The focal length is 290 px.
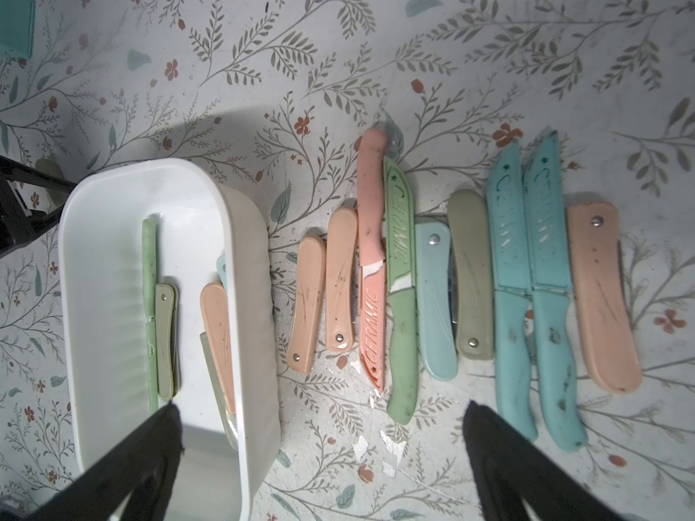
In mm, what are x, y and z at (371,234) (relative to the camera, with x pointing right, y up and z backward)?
(16, 17, -204)

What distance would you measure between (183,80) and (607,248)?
0.330 m

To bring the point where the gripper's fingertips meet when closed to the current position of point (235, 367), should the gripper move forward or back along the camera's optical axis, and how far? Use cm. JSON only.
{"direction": "forward", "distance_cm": 7.8}

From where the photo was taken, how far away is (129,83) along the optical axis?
0.872ft

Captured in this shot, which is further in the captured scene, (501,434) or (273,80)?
(273,80)

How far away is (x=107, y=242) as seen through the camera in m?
0.240

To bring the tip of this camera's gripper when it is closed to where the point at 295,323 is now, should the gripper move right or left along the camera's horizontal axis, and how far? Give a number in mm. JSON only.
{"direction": "left", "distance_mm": 35}

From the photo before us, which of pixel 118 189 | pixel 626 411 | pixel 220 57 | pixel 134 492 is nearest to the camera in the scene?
pixel 134 492

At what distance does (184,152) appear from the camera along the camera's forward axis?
0.830ft

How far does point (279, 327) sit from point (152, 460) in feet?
0.525

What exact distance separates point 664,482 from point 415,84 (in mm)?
259

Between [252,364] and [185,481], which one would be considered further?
[185,481]

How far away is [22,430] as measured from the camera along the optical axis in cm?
34.5

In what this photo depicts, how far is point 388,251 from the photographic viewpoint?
0.666 feet

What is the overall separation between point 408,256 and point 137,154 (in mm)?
269

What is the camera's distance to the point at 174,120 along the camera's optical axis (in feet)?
0.833

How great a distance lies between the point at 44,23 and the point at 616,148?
53.4 cm

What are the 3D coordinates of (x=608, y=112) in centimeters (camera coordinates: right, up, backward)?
(14.4, 7.7, -17.1)

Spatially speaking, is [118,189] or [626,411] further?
[118,189]

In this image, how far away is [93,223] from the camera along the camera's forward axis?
0.225 m

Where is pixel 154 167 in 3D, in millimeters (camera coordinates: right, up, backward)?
(-127, 57, -183)

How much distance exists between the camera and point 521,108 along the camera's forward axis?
182 mm

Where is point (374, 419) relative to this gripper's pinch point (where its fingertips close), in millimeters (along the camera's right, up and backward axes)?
(25, -61, -124)

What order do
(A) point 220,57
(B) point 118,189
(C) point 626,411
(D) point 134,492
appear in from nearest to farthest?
(D) point 134,492, (C) point 626,411, (B) point 118,189, (A) point 220,57

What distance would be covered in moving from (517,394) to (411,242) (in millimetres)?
106

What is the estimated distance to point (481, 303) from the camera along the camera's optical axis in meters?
0.186

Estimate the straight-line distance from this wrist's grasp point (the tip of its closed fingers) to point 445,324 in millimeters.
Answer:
120
